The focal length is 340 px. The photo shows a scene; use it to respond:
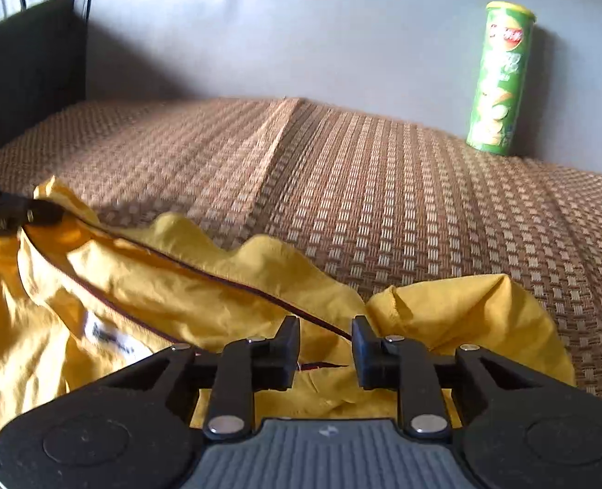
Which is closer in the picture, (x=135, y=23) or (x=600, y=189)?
(x=600, y=189)

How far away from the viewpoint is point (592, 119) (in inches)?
13.86

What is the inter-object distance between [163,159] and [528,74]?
1.606 feet

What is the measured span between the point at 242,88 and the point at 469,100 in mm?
336

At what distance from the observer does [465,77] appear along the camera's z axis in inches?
15.39

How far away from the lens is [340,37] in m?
0.413

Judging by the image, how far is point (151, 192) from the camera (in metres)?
0.318

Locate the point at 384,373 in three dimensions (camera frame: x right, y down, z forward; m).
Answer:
(0.022, 0.035, 0.088)

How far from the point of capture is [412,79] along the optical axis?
0.416 m

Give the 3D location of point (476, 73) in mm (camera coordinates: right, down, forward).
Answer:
(231, -232, 381)

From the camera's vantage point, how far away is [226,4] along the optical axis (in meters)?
0.420

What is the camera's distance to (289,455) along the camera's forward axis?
4.9 cm

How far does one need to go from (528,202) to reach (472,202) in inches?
2.95

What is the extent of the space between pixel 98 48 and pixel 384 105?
0.552 metres

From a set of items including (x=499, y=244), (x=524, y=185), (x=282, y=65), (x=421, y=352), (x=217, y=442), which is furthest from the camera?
(x=282, y=65)

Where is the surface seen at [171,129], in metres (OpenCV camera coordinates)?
(-0.171, -0.149, 0.413)

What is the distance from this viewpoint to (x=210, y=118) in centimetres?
43.3

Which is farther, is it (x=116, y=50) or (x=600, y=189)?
(x=116, y=50)

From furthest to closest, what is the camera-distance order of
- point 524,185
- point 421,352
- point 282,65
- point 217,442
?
point 282,65
point 524,185
point 421,352
point 217,442

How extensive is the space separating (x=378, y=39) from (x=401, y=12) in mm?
52

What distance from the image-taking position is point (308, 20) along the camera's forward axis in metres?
0.409

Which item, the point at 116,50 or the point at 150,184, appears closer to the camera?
the point at 150,184

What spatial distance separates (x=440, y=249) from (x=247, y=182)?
185 mm
